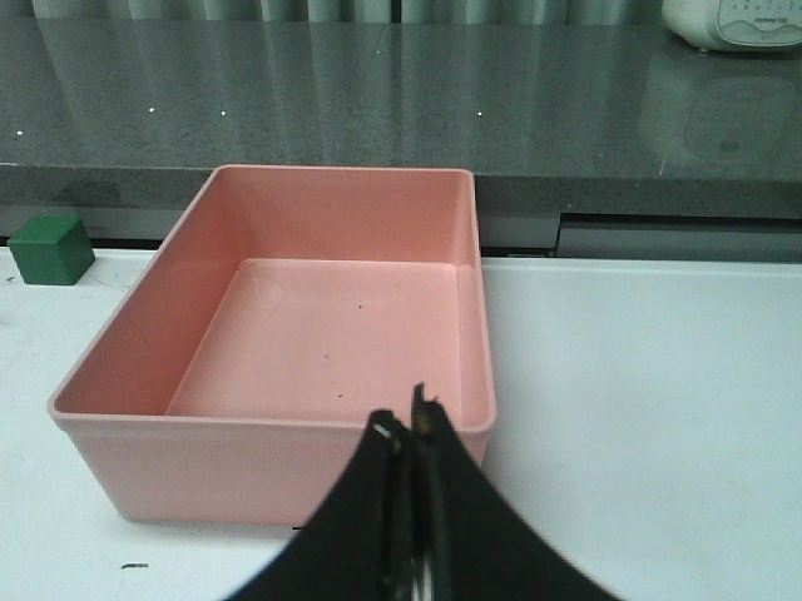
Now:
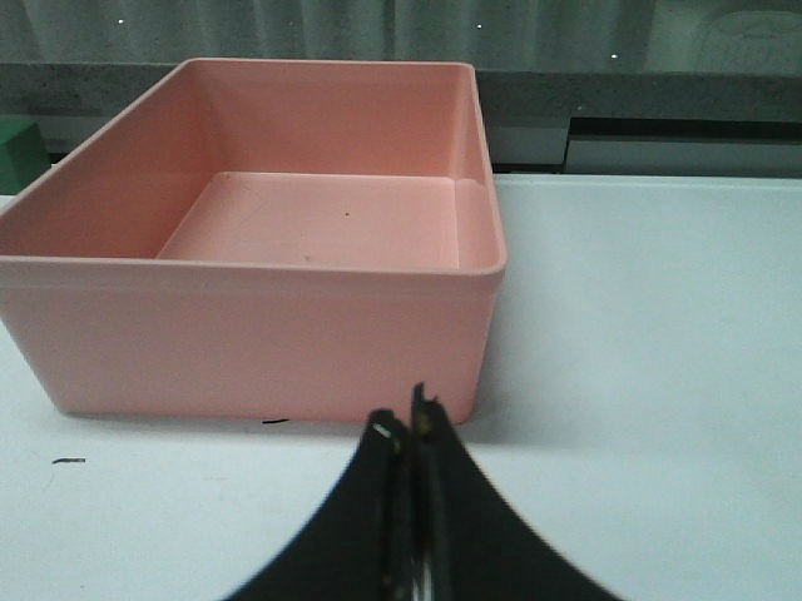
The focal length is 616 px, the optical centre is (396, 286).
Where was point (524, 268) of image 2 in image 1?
[517, 365]
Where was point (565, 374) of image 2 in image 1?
[550, 480]
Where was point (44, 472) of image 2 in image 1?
[115, 577]
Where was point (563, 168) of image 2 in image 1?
[554, 251]
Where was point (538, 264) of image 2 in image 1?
[529, 361]
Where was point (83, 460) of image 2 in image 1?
[146, 565]
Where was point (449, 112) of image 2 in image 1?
[451, 211]
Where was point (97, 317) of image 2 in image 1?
[161, 455]
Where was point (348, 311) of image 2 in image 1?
hidden
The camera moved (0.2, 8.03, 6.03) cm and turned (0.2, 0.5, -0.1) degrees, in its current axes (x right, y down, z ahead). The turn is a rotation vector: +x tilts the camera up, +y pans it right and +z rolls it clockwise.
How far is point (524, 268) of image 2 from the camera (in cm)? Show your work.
Match in image 1: (517, 365)
Lens distortion: small
With the camera's turn undone = (517, 365) rotated by (-0.2, -0.5, 0.1) degrees = (511, 367)
Shift in y = 367 − 268 = 99 px
Pixels from centre = 367 − 286 = 81 px
Depth = (focal length × move down − pixels from centre × move ahead) / shift = (616 × 8.03 − 81 × 6.03) / 99 = (4946.48 − 488.43) / 99 = 4458.05 / 99 = 45.0 cm
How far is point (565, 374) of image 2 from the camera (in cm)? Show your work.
Match in image 1: (550, 480)
Lens distortion: small
With the camera's turn undone = (550, 480) rotated by (-0.2, -0.5, 0.1) degrees = (544, 482)
Shift in y = 482 − 374 = 108 px
Pixels from centre = 482 − 286 = 196 px
Depth = (focal length × move down − pixels from centre × move ahead) / shift = (616 × 8.03 − 196 × 6.03) / 108 = (4946.48 − 1181.88) / 108 = 3764.6 / 108 = 34.9 cm
